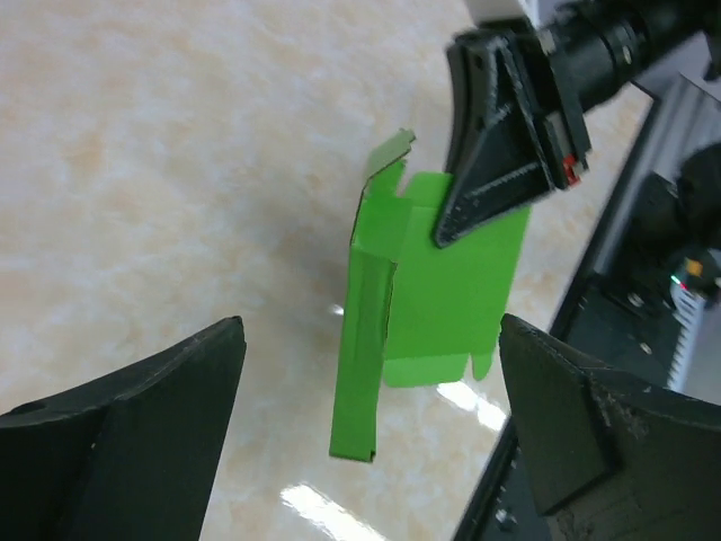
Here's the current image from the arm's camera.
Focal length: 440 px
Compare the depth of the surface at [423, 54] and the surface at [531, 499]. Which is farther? The surface at [423, 54]
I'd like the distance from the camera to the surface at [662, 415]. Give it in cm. 6.6 cm
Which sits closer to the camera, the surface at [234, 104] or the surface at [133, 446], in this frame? The surface at [133, 446]
